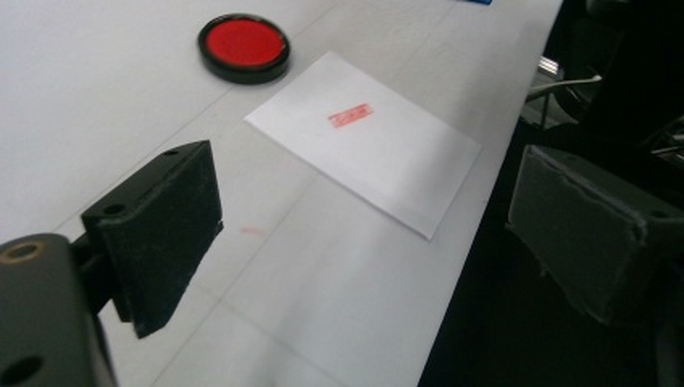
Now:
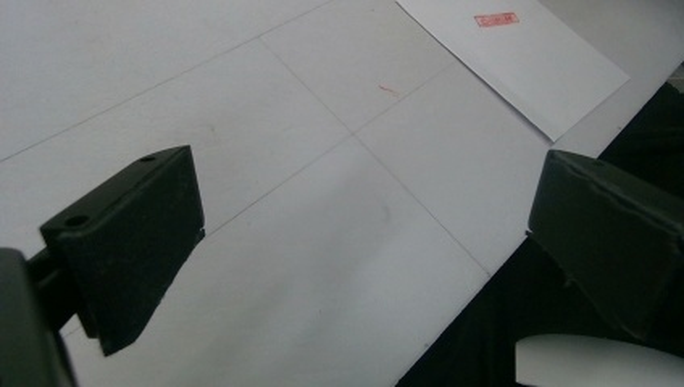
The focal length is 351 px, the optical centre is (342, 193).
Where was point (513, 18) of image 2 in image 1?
[367, 110]
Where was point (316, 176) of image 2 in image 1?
[182, 374]
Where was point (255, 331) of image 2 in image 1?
out of view
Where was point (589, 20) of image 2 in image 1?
[435, 94]
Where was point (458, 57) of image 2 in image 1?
[320, 168]
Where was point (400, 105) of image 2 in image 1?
[267, 246]
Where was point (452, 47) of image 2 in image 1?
[312, 159]
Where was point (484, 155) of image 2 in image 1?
[366, 277]
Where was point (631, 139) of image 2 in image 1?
[497, 209]
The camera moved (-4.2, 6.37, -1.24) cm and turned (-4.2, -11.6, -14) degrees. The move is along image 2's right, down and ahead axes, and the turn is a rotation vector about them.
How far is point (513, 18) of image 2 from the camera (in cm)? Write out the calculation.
In image 1: (367, 110)
Lens distortion: small
With the camera's turn undone = (367, 110) rotated by (4.2, 11.6, 14) degrees = (465, 96)
Shift in y = 96 − 18 = 78 px
Pixels from centre = 96 − 193 = -97 px
Depth = (focal length × move down − pixels from centre × move ahead) ÷ shift = (351 × 6.37 − (-97) × (-1.24)) ÷ 78 = (2235.87 − 120.28) ÷ 78 = 2115.59 ÷ 78 = 27.1 cm
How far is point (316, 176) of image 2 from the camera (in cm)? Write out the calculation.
In image 1: (182, 374)
Lens distortion: small
With the camera's turn undone = (182, 374) rotated by (4.2, 11.6, 14) degrees = (233, 300)
Shift in y = 300 − 176 = 124 px
Pixels from centre = 300 − 193 = 107 px
Depth = (focal length × move down − pixels from centre × move ahead) ÷ shift = (351 × 6.37 − 107 × (-1.24)) ÷ 124 = (2235.87 − (-132.68)) ÷ 124 = 2368.55 ÷ 124 = 19.1 cm
